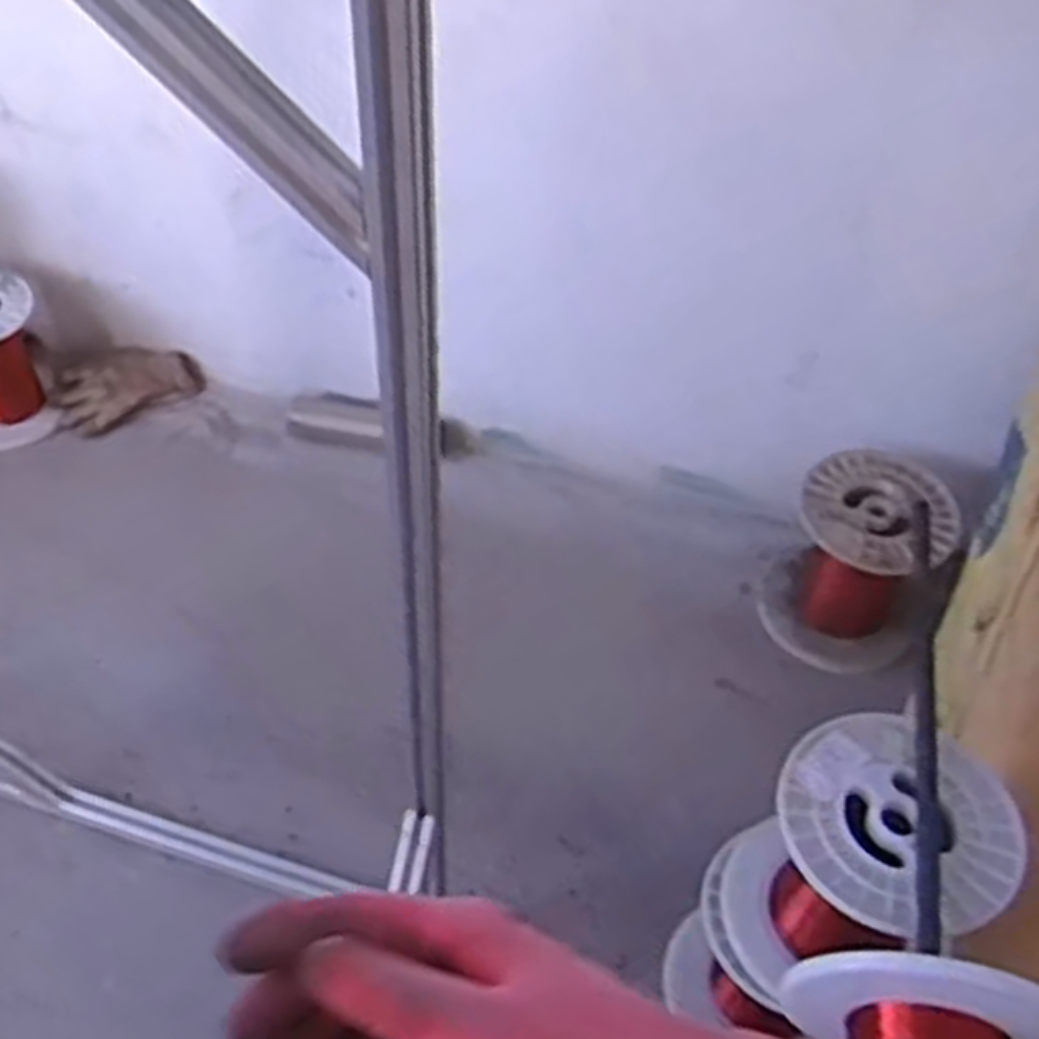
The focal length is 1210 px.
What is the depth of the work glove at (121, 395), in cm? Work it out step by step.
Opposite edges: (61, 422), (201, 368)
Real span: about 23.8 cm
Span in pixels = sqrt((201 - 61)^2 + (422 - 368)^2) = 150 px
Depth = focal length * real span / span in pixels = 1210 * 23.8 / 150 = 192.0 cm
